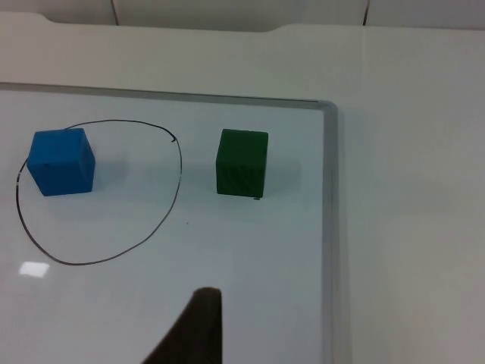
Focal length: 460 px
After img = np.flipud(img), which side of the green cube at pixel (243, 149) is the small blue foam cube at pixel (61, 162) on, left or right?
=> left
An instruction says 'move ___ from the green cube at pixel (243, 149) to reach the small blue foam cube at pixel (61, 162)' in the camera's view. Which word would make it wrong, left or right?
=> right
